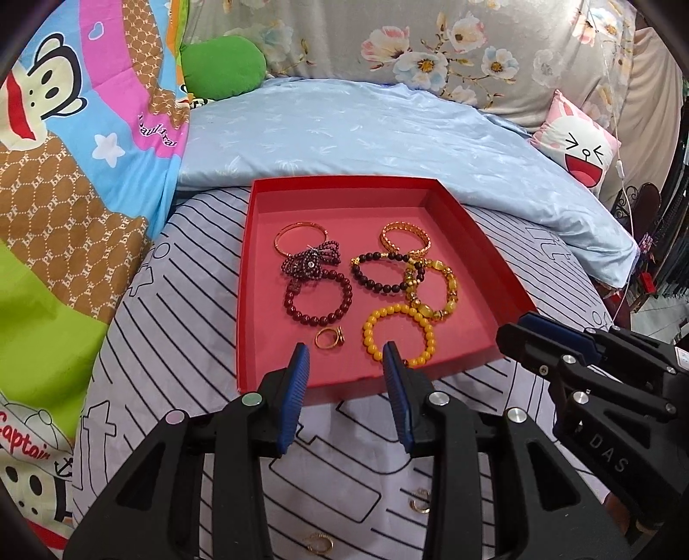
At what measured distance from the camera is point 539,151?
0.759 m

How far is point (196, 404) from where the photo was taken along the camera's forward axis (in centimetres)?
16.2

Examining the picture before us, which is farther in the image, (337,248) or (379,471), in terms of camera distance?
(337,248)

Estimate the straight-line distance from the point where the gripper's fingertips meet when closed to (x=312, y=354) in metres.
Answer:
0.079

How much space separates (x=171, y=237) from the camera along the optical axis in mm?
272

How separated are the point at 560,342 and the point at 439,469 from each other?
0.113m

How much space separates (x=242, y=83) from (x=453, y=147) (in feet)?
2.329

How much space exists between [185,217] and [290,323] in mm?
217

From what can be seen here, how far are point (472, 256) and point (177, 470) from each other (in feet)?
1.005

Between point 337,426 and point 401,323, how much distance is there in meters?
0.105

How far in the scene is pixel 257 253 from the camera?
0.877 feet

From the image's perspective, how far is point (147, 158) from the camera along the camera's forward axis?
11.83 inches

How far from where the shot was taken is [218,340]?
20.0 centimetres

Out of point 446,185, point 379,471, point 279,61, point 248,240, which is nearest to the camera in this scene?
point 379,471

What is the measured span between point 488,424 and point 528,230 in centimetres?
42.3

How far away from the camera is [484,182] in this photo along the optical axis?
38.7 centimetres

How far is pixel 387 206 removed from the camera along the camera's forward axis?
0.346 meters

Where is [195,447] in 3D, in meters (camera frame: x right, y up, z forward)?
(-0.046, -0.052, 0.061)

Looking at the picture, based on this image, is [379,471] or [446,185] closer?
[379,471]

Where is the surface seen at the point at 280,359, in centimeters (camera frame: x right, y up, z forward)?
(-5.0, -6.2, 19.6)

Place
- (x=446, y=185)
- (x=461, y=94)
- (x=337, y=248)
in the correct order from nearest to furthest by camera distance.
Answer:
(x=337, y=248)
(x=446, y=185)
(x=461, y=94)

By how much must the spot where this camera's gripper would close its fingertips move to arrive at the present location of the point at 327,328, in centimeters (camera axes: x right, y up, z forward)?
(-1.3, -0.5, 8.6)

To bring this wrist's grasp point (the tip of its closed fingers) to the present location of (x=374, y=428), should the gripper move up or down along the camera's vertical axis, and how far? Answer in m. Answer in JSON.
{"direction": "down", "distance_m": 0.072}

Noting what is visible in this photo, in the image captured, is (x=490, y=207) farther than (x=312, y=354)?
Yes

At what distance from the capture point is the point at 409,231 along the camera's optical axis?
0.317 meters

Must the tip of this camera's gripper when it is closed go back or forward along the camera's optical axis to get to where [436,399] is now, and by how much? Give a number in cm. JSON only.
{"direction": "back", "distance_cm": 5.5}

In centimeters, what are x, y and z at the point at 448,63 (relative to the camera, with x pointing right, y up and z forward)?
(41.4, 86.0, 73.0)
